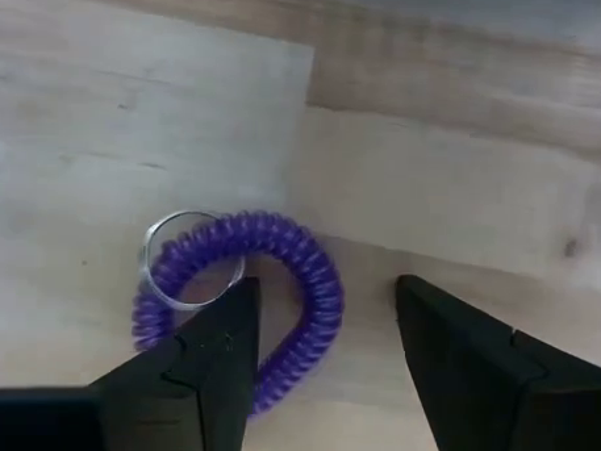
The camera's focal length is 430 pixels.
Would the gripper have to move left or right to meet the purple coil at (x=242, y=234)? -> left
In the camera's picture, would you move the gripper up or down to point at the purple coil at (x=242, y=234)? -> up
